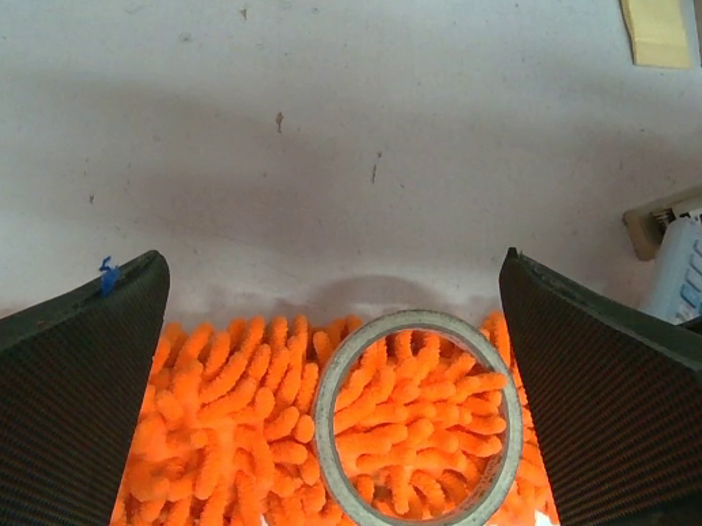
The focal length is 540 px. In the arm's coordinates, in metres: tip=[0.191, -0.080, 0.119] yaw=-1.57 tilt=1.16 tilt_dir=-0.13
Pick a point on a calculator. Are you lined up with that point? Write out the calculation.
Calculator: pixel (697, 280)
Where the gripper would land, going straight down: (265, 295)
Offset right in the picture ≈ 0.211 m
Offset up in the picture ≈ 0.008 m
Picture right, in the arm's axes = (cos(yaw), sin(yaw)) = (cos(-1.57), sin(-1.57)) = (0.001, -1.000)
Picture up, in the arm's axes = (-sin(yaw), cos(yaw)) = (1.000, 0.001)
Move = offset right * picture right + offset up * picture up = 0.211 * (0.001, -1.000) + 0.008 * (1.000, 0.001) = (0.008, -0.211) m
Target = tip + move = (0.191, -0.080) + (0.008, -0.211) = (0.199, -0.291) m
Length of the move = sqrt(0.008^2 + (-0.211)^2) = 0.211 m
Lined up (within 0.02 m)? 0.211 >= 0.02, so no
